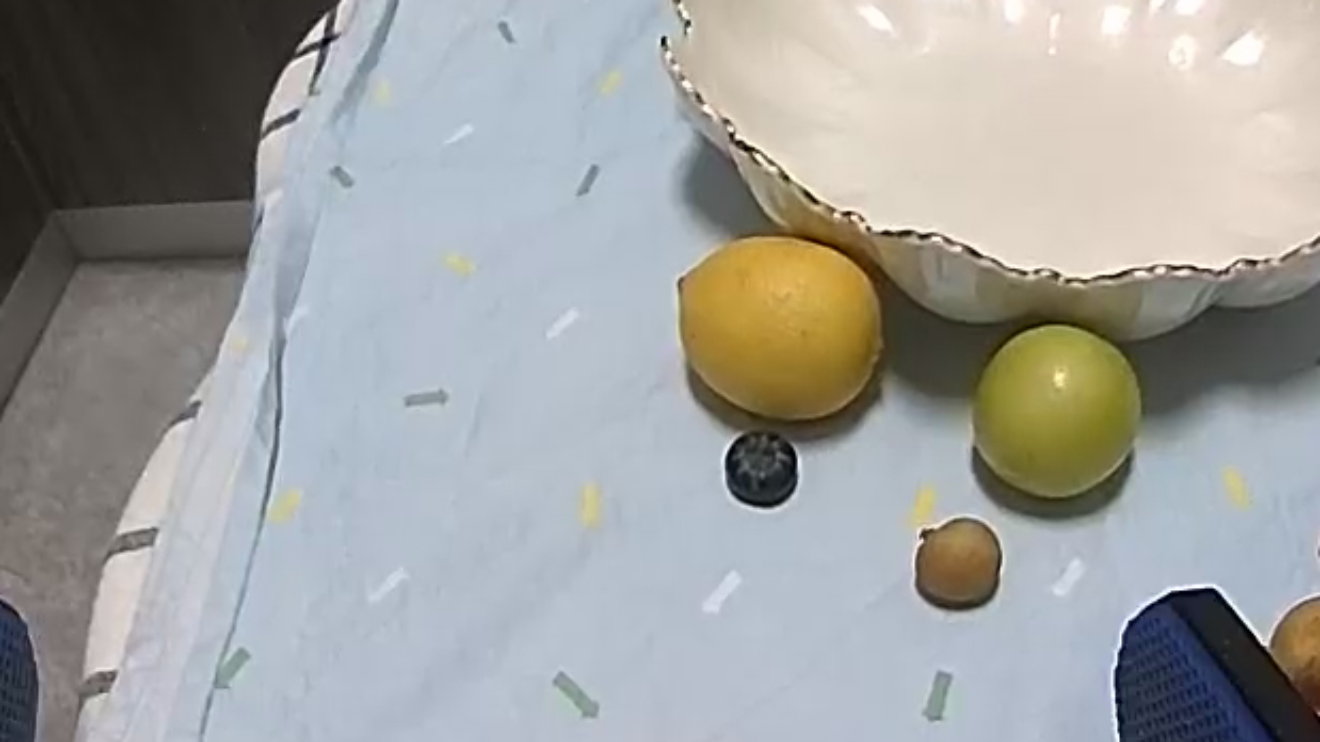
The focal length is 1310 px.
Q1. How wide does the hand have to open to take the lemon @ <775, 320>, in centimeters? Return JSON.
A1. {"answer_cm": 5.9}

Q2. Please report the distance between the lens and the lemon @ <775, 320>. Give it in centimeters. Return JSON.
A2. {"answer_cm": 36.7}

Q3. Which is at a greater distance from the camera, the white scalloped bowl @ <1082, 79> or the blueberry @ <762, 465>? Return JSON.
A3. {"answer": "white scalloped bowl"}

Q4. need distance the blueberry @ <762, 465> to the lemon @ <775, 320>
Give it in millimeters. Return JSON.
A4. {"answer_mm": 43}

